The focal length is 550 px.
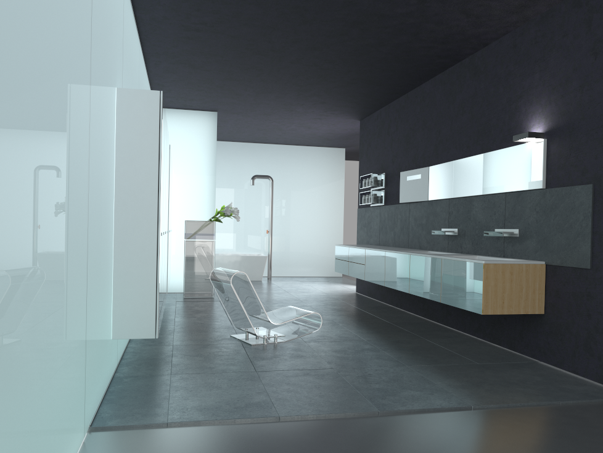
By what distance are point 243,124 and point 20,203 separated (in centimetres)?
1110

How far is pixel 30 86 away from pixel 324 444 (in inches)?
105

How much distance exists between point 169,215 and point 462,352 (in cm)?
497

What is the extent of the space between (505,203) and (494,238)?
18.3 inches

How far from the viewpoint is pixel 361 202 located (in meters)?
11.2

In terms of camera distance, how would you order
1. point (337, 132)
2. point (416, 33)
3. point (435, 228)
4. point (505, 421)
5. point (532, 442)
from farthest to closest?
point (337, 132)
point (435, 228)
point (416, 33)
point (505, 421)
point (532, 442)

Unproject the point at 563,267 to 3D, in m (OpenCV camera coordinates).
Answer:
(2.67, 0.42, 5.53)

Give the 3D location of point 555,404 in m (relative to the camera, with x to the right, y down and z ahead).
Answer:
(2.08, 1.46, 4.44)

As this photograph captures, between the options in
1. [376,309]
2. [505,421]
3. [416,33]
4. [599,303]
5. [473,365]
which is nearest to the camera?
[505,421]

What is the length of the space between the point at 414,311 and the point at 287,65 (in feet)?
14.5

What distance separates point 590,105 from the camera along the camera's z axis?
5234 millimetres

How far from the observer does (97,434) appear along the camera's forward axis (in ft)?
11.8

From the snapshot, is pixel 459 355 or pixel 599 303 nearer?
pixel 599 303

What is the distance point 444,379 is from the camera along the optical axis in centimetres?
505

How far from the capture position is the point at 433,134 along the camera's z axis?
854 centimetres

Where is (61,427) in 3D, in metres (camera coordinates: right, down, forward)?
(-1.24, 1.04, 2.82)

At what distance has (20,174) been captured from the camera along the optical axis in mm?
2030

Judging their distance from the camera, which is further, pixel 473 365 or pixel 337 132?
pixel 337 132

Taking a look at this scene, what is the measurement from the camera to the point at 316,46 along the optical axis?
7.27 metres

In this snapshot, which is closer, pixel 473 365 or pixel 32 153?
pixel 32 153

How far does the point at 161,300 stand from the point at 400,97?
20.4ft

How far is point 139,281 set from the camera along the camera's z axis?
4869 millimetres

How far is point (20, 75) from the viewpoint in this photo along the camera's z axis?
201 centimetres
